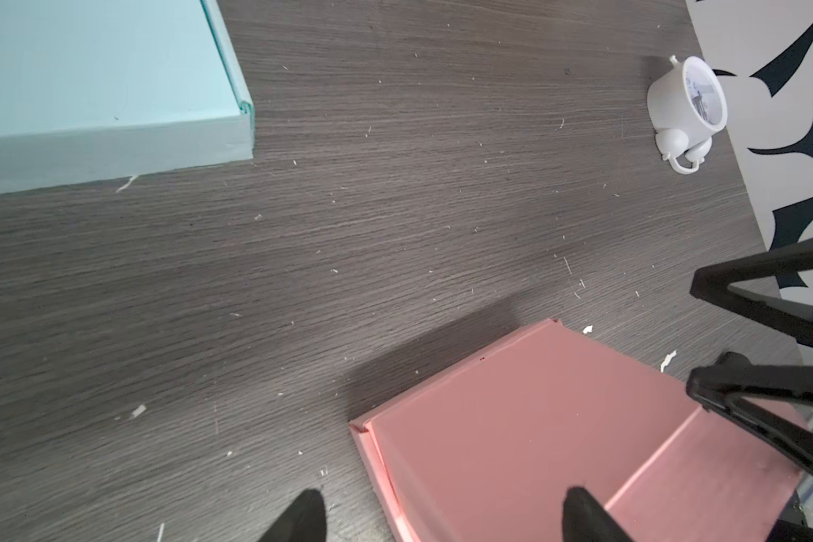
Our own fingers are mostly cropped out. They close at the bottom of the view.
how far in front of the tool tip is the pink paper box near 546,415, along the approach
Answer in a sentence.
=> The fingertips would come level with the pink paper box near 546,415 after a forward move of 7.7 centimeters.
Could you work out how far sideways the hand has to go to line up with the pink paper box near 546,415? Answer in a sentence.
=> With respect to the gripper tips, the lateral displacement of the pink paper box near 546,415 is 5.5 centimeters right.
